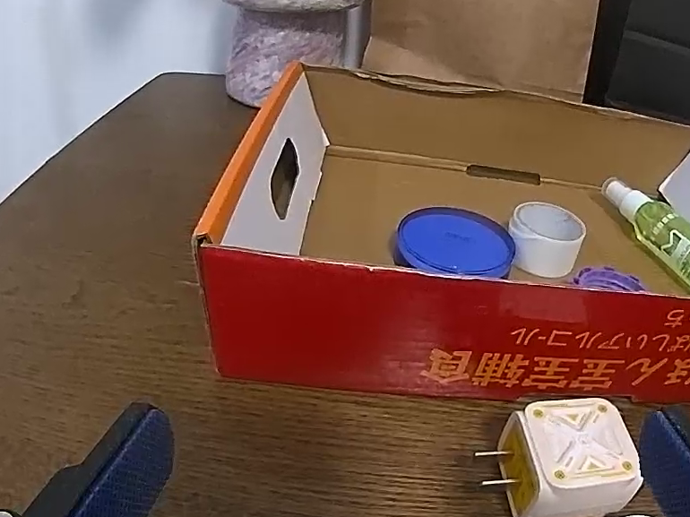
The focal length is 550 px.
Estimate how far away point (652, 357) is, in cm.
21.4
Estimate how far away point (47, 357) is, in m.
0.208
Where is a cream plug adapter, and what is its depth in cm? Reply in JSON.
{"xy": [574, 476], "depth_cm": 16.6}
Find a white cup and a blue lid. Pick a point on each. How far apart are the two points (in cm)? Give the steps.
White cup: at (547, 238), depth: about 29.8 cm
Blue lid: at (455, 240), depth: about 29.9 cm
Offset across the image: about 5.1 cm
Depth offset = 29.9 - 29.8 = 0.1 cm
Distance = sqrt(offset across the image^2 + depth offset^2) = sqrt(5.1^2 + 0.1^2) = 5.1 cm
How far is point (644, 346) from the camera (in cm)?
21.0
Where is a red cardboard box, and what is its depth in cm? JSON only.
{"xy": [498, 341], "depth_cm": 20.4}
